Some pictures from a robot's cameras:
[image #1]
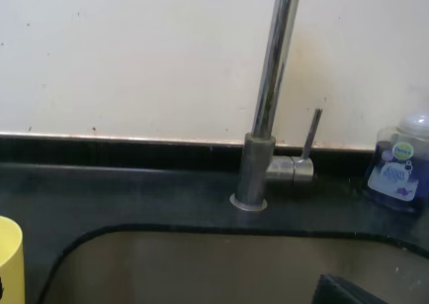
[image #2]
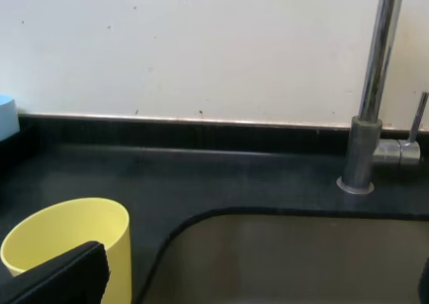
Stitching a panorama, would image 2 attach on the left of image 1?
yes
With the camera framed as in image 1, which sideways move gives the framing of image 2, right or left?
left
